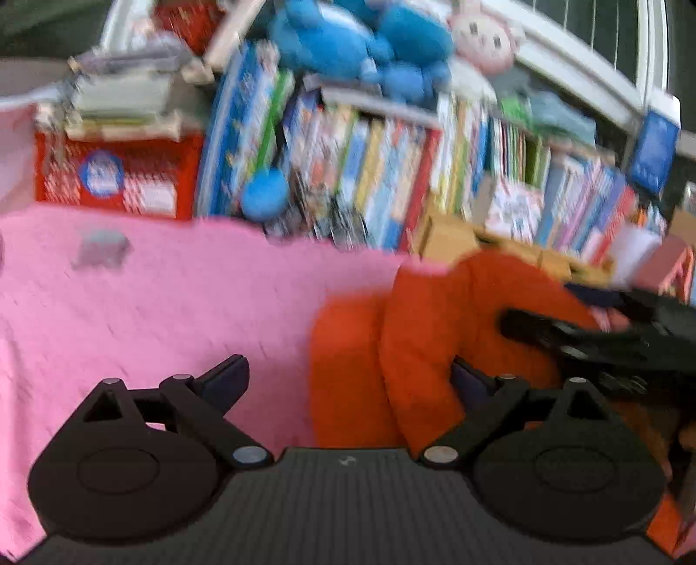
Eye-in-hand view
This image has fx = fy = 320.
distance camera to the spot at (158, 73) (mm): 320
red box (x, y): (117, 173)
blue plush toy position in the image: (360, 39)
